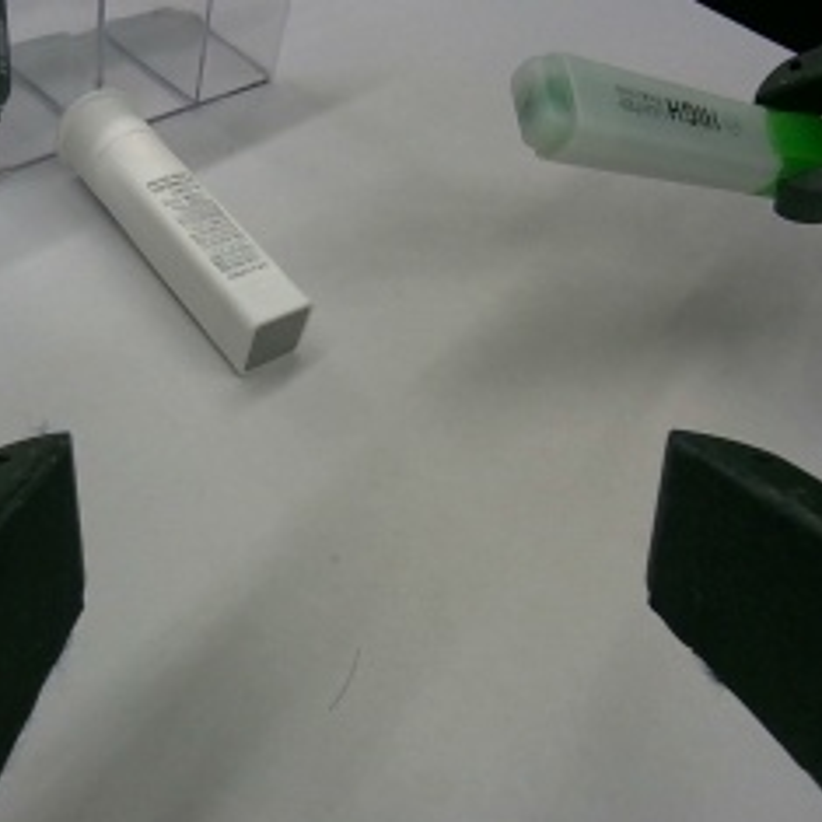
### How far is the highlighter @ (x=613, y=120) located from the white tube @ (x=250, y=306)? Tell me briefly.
Approximately 96 millimeters.

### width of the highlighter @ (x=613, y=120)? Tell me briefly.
Probably around 23 millimeters.

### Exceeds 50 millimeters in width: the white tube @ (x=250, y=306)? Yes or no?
No

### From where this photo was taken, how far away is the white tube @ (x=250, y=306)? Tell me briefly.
Looks like 180 millimeters.

